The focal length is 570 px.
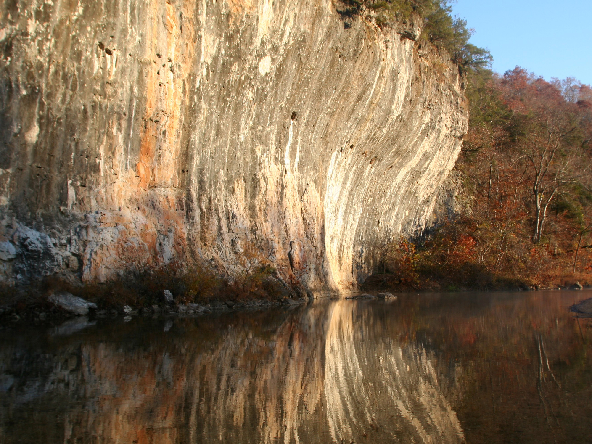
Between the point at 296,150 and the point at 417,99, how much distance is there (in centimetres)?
829

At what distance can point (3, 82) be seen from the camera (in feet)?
40.3

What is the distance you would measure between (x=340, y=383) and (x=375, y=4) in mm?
16792

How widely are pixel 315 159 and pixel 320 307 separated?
6467mm

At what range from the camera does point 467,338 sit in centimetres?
974

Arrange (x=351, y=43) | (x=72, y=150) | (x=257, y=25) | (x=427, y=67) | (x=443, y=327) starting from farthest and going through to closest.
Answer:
1. (x=427, y=67)
2. (x=351, y=43)
3. (x=257, y=25)
4. (x=72, y=150)
5. (x=443, y=327)

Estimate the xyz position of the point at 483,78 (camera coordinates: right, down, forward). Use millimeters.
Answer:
(14586, -11140, 43519)

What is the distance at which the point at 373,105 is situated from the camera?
2235 centimetres

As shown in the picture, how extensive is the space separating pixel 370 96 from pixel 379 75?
2.82ft

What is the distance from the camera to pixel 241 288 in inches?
653

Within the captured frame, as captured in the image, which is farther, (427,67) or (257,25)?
(427,67)

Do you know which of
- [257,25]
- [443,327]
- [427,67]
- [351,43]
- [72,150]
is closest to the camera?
[443,327]

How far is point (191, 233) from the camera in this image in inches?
634

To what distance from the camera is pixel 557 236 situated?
35.7m

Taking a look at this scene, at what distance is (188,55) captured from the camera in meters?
15.6

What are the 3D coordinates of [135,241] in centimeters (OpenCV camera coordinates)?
(-411, 49, 1460)

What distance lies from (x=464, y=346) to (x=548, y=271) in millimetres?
24846

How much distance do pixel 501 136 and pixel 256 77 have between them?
92.1 feet

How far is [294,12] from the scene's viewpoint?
17524mm

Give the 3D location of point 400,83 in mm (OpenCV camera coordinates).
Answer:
(4357, -5788, 23451)

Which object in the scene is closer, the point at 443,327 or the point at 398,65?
the point at 443,327

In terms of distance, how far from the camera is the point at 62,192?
13.3 meters

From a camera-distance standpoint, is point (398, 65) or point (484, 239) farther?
point (484, 239)
